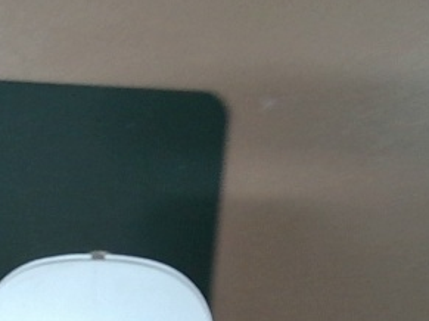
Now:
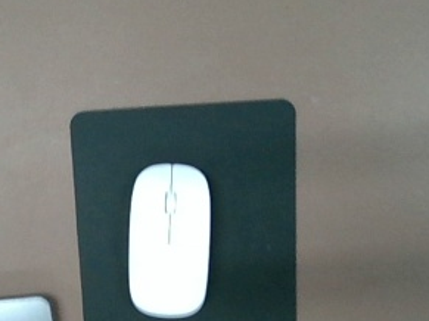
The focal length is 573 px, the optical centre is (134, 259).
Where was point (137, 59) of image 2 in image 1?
out of view
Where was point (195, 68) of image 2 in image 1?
[75, 24]
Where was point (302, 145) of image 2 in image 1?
[237, 171]
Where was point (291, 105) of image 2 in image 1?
[223, 103]
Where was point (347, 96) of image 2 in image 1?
[315, 102]
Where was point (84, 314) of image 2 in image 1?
out of view
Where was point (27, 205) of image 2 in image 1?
out of view
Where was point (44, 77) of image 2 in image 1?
out of view
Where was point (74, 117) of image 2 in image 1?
out of view
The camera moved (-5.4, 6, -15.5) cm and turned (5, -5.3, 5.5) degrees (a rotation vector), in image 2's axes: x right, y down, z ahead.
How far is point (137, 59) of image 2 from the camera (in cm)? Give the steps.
Same point in image 1: out of view, so can't triangulate
Depth by eye: about 40.8 cm
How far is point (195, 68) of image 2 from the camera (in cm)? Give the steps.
Same point in image 1: (75, 24)
Lens distortion: small
Without the rotation = (75, 24) rotated by (-5, 5.3, -5.5) degrees = (110, 86)
Disparity in x = 110 - 195 = -85 px
Pixels from centre = 110 - 134 = -24 px
Depth = (focal length * move right - pixels from centre * move ahead) / disparity = (573 * (-5.4) - (-24) * (-15.5)) / (-85) = (-3094.2 - 372) / (-85) = -3466.2 / (-85) = 40.8 cm
